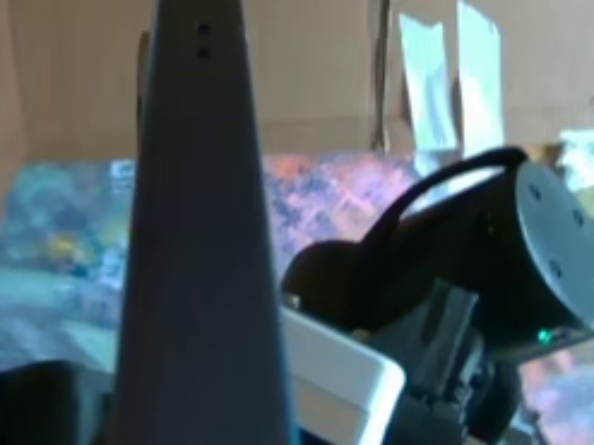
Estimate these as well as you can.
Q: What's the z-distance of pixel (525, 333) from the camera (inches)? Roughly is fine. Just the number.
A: 10
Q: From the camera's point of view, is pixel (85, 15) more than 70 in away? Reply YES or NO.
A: NO.
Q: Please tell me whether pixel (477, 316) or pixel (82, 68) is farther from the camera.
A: pixel (82, 68)
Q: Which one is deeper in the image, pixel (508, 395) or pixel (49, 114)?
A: pixel (49, 114)
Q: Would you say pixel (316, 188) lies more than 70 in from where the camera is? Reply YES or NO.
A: NO.
